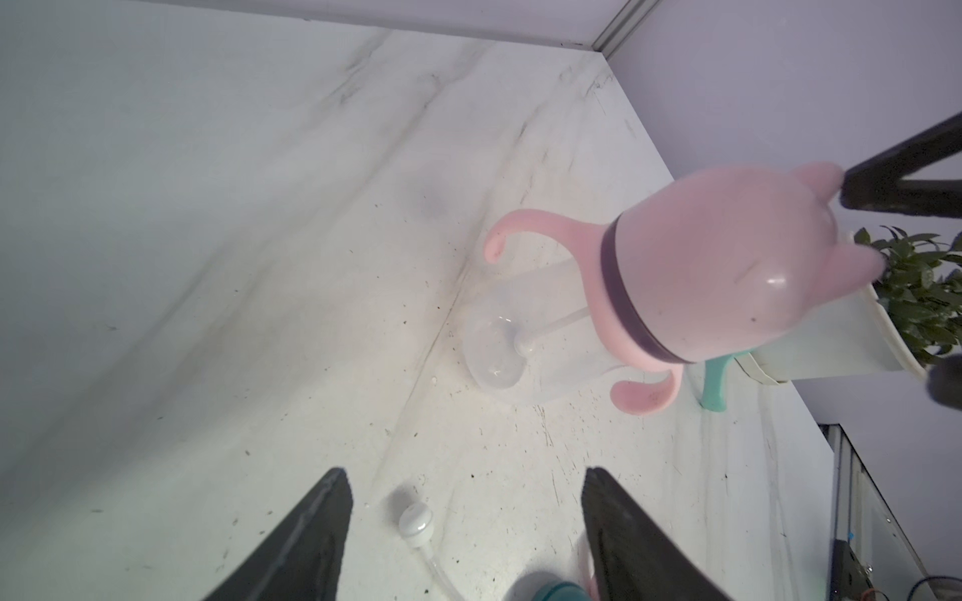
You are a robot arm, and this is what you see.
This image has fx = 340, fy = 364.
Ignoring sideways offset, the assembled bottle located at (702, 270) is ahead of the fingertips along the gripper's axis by 44 mm.
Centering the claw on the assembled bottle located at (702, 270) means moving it 78 mm to the right and 43 mm up.
